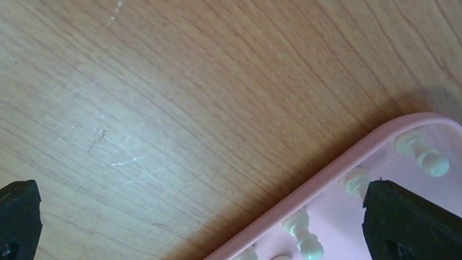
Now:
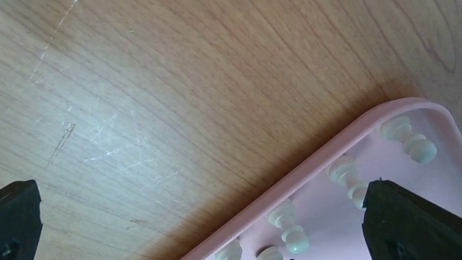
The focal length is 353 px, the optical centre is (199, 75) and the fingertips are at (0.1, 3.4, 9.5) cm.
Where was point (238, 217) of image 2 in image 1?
[254, 225]
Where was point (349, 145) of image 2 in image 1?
[363, 157]
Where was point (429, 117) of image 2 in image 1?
[442, 132]
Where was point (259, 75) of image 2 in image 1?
[277, 88]
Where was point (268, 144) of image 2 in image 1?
[284, 154]
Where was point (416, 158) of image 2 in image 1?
[428, 171]
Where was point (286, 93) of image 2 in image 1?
[302, 105]
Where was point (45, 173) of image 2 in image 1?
[76, 175]
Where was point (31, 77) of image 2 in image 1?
[68, 87]
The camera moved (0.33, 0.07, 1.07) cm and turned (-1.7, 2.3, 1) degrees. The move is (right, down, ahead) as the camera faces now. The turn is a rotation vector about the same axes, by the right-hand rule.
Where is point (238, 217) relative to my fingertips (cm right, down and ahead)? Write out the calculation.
In image 1: (254, 225)
Lens distortion: small
With the camera's turn undone = (254, 225) rotated by (1.7, -2.3, -1) degrees = (241, 211)
Disparity in y = 211 - 217 = -6 px, too small to triangulate
Depth ≈ 18.1 cm
Right of the camera = (x - centre x) * depth / focal length = (238 - 199) * 18.1 / 353 = 2.0 cm
Down from the camera = (y - centre y) * depth / focal length = (217 - 75) * 18.1 / 353 = 7.3 cm
Offset = (right, down, depth) - fingertips = (2.0, 7.3, 18.1) - (0.1, 3.4, 9.5) = (1.9, 3.9, 8.6) cm
Between the fingers? no
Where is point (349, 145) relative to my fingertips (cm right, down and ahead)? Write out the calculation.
In image 1: (363, 157)
Lens distortion: small
With the camera's turn undone = (363, 157) rotated by (1.7, -2.3, -1) degrees = (346, 142)
Disparity in x = 346 - 349 = -3 px, too small to triangulate
Depth ≈ 16.4 cm
Right of the camera = (x - centre x) * depth / focal length = (349 - 199) * 16.4 / 353 = 7.0 cm
Down from the camera = (y - centre y) * depth / focal length = (145 - 75) * 16.4 / 353 = 3.3 cm
Offset = (right, down, depth) - fingertips = (7.0, 3.3, 16.4) - (0.1, 3.4, 9.5) = (6.9, -0.1, 6.9) cm
Between the fingers? no
